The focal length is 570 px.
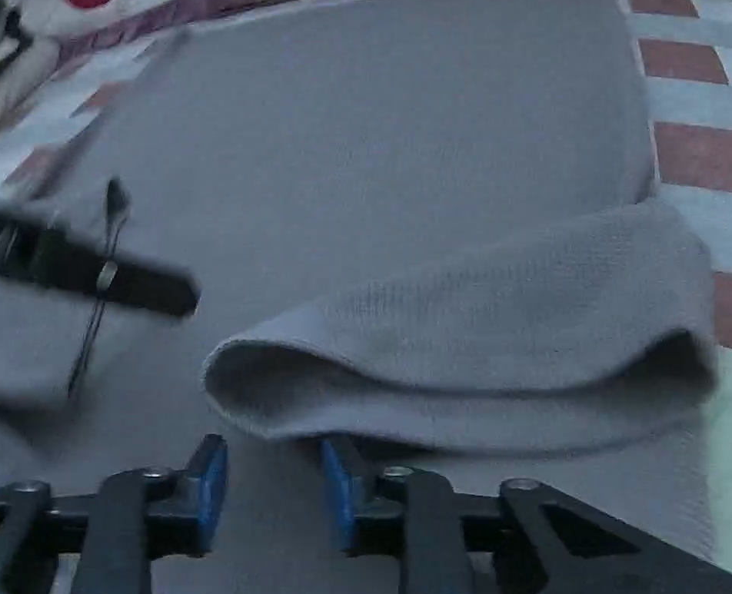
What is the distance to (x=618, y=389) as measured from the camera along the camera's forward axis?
16.0 centimetres

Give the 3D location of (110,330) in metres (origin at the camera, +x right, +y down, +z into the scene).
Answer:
(-0.133, 0.017, 0.277)

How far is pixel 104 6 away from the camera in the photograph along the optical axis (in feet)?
2.433

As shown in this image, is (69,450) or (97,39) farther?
(97,39)

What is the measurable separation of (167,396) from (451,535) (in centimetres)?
19.7

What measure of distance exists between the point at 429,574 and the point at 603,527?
0.032 metres

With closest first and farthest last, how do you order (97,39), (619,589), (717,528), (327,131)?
(619,589) < (717,528) < (327,131) < (97,39)

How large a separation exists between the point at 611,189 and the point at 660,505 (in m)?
0.180

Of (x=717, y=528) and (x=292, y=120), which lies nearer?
(x=717, y=528)

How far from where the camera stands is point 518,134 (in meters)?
0.331

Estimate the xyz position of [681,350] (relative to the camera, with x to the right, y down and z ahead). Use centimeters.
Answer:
(9.8, 1.5, 15.6)

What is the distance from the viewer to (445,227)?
0.284 m

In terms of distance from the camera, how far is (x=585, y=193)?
28.1cm

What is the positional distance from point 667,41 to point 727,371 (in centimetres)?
31.9

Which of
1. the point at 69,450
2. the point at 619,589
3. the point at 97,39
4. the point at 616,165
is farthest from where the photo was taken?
the point at 97,39

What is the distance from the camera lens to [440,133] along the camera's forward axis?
0.350 m

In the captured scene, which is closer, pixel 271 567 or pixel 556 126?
pixel 271 567

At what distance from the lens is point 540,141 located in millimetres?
322

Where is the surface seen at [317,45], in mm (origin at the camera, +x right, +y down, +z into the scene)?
(-40, -240, 509)

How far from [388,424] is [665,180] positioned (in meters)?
0.216

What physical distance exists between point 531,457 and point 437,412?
0.106ft

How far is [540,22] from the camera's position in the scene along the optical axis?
0.447 meters

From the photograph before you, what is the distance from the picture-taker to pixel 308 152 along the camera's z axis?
14.53 inches
